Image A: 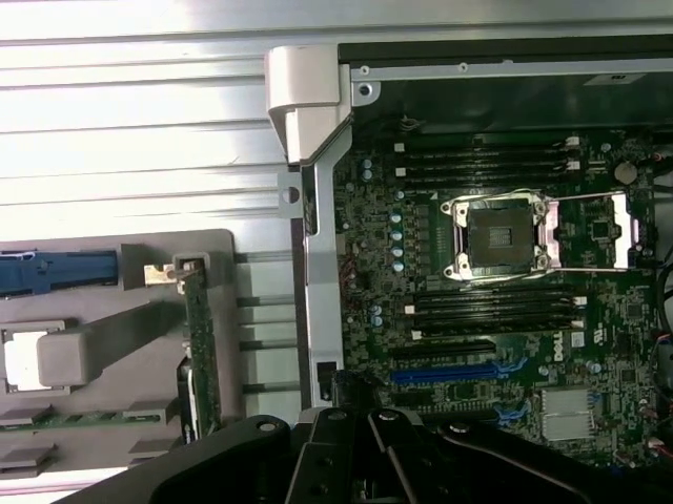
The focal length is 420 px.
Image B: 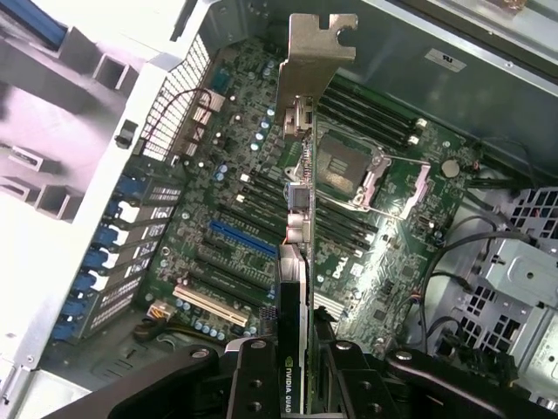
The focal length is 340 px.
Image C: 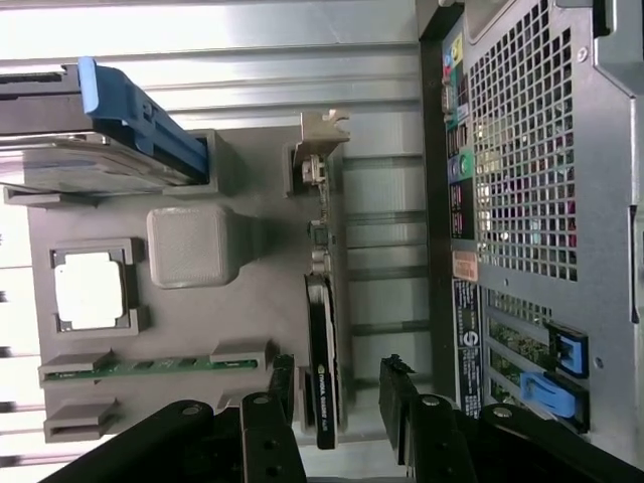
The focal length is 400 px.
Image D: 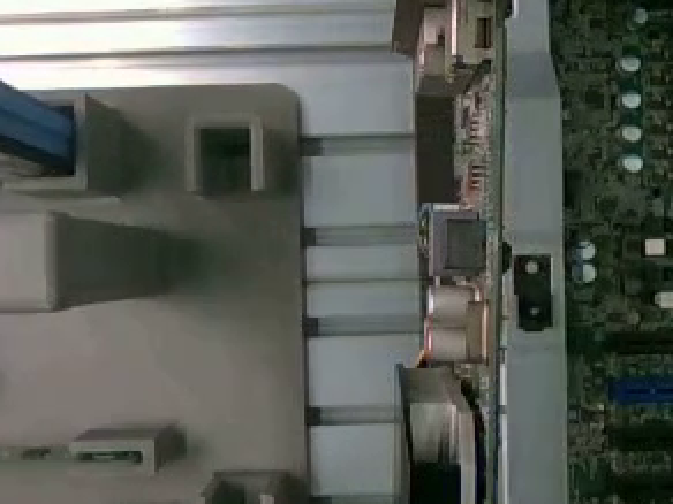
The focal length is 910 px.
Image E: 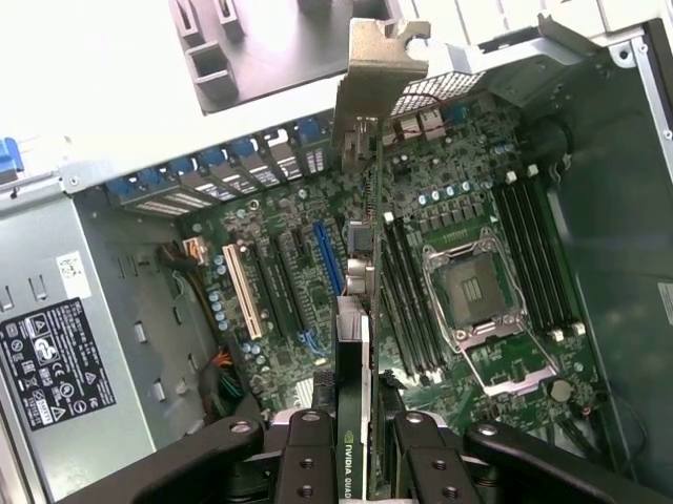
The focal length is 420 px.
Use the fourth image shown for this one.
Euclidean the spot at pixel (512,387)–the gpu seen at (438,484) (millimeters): 93
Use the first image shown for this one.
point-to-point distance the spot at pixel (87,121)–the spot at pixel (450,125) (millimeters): 316
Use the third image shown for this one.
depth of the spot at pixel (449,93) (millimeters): 248
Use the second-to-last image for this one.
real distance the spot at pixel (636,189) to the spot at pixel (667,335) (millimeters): 63
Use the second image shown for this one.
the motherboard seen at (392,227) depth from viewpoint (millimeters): 381
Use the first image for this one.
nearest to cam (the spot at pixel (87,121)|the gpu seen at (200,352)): gpu seen at (200,352)
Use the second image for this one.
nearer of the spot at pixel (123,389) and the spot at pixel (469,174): spot at pixel (123,389)
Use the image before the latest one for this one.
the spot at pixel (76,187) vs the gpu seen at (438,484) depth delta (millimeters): 225
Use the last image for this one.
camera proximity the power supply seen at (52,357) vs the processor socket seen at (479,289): power supply
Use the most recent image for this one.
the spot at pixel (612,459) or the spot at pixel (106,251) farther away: spot at pixel (612,459)
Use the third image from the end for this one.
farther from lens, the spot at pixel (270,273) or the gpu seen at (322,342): spot at pixel (270,273)
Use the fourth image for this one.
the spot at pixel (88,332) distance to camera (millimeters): 405
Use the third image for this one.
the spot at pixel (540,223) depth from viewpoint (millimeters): 163
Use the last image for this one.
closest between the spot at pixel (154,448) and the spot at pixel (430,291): spot at pixel (154,448)
